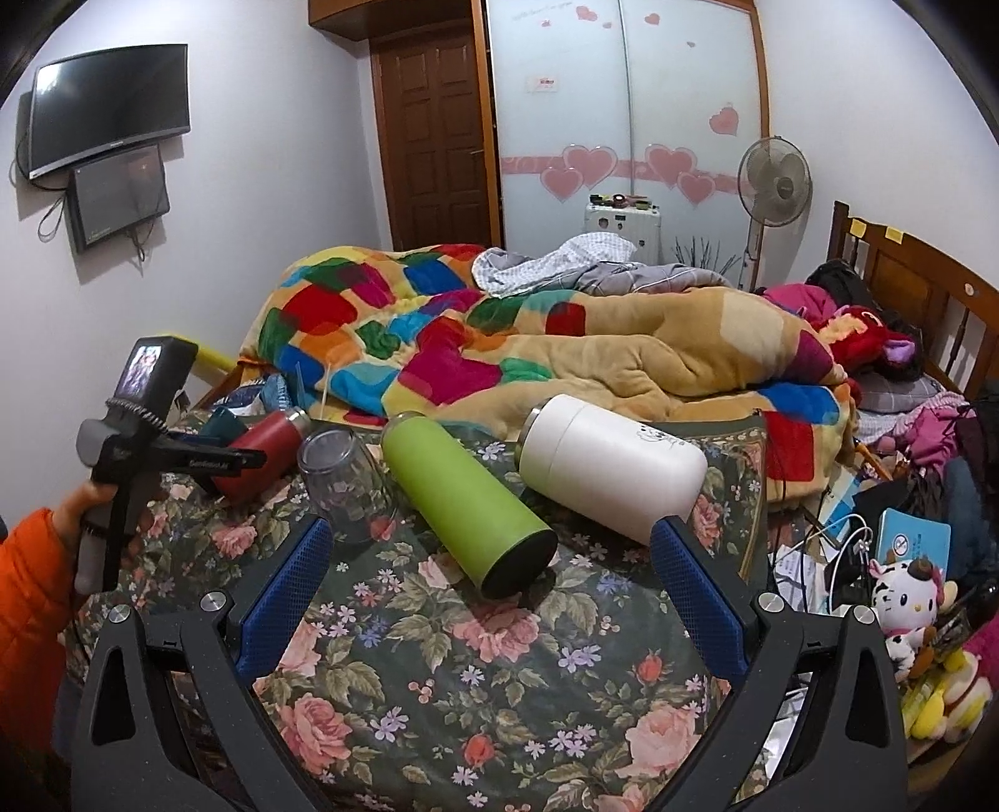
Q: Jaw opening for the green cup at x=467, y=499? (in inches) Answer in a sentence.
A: The real width of the green cup at x=467, y=499 is roughly 2.4 inches.
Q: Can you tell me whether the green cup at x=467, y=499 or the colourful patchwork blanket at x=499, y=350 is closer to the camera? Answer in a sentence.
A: Of the green cup at x=467, y=499 and the colourful patchwork blanket at x=499, y=350, nearest the camera position is the green cup.
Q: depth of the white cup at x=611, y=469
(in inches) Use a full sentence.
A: The camera's distance to the white cup at x=611, y=469 comes out to 10.1 inches.
